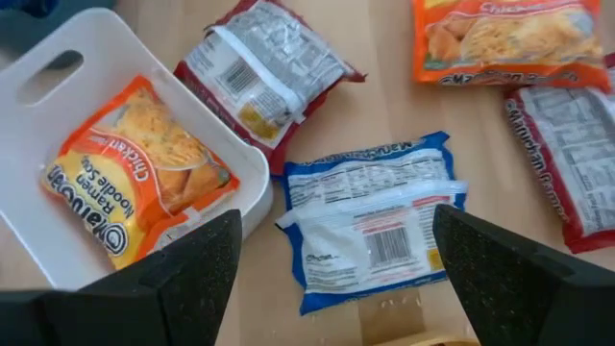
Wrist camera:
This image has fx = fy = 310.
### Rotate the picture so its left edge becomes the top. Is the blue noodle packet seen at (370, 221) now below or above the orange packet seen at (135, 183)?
Below

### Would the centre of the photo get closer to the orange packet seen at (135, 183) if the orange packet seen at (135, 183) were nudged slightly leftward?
No

